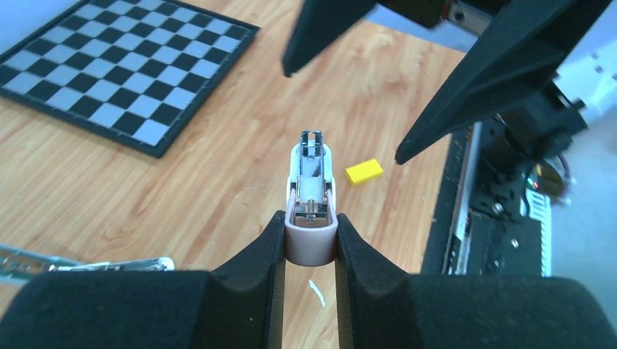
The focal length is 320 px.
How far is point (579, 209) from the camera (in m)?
0.467
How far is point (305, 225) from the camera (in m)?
0.135
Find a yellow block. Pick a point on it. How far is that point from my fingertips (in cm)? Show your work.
Where the fingertips would meet: at (312, 216), depth ≈ 14.9 cm
Yellow block: at (367, 170), depth ≈ 45.1 cm
Forward = object depth - fingertip depth = 45.1 - 14.9 = 30.2 cm
Right of the fingertips ≈ 7.6 cm
Down from the fingertips ≈ -2.9 cm
Straight-line distance = √(forward² + right² + down²) = √(30.2² + 7.6² + (-2.9)²) = 31.3 cm
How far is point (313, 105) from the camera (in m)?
0.520
